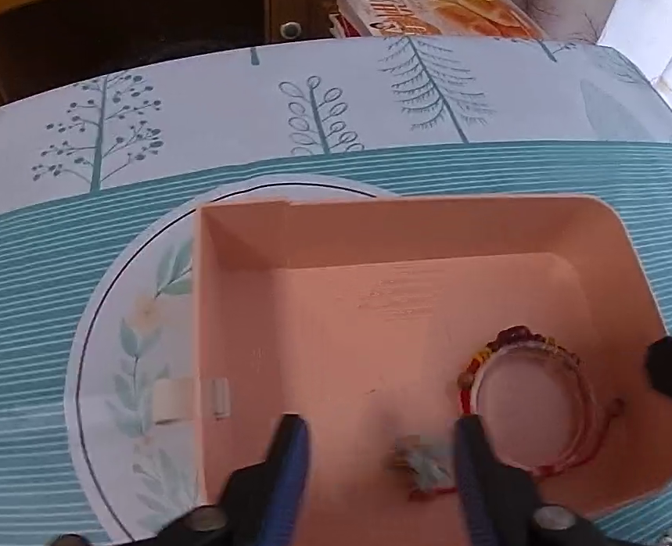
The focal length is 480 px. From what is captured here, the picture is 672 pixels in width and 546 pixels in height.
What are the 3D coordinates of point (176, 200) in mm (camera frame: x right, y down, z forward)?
(-82, -37, 235)

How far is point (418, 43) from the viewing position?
0.318m

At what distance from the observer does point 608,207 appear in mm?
188

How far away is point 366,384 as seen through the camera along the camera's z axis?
0.192 m

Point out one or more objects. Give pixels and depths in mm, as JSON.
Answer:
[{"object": "printed box", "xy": [442, 12], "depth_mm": 529}]

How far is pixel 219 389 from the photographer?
15.7cm

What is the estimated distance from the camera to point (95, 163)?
24.6 cm

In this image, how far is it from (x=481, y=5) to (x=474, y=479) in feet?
2.089

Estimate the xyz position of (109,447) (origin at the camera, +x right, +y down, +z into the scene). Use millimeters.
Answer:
(-95, 69, 173)

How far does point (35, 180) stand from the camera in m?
0.239

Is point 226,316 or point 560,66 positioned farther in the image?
point 560,66

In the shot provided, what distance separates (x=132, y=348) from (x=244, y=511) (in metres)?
0.136

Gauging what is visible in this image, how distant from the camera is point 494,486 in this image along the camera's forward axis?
0.276 ft

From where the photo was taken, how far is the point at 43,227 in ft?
0.734

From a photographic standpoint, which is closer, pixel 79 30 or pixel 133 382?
pixel 133 382

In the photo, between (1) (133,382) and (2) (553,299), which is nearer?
(1) (133,382)

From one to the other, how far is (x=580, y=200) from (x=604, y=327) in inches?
2.41

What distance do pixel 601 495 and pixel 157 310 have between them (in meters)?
0.208
